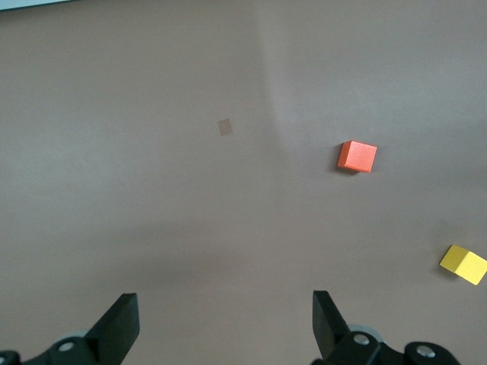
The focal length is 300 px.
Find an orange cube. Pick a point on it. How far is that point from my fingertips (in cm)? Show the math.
Where the fingertips would meet: pixel (227, 297), depth ≈ 16.4 cm
Orange cube: pixel (358, 155), depth ≈ 54.1 cm
Forward = object depth − fingertip depth = 54.1 − 16.4 = 37.7 cm
Right of the fingertips ≈ 21.6 cm
Down from the fingertips ≈ -11.8 cm
Total distance = √(forward² + right² + down²) = √(37.7² + 21.6² + (-11.8)²) = 45.0 cm
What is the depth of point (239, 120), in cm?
58.1
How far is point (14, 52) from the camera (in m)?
0.578
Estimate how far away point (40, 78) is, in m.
0.581
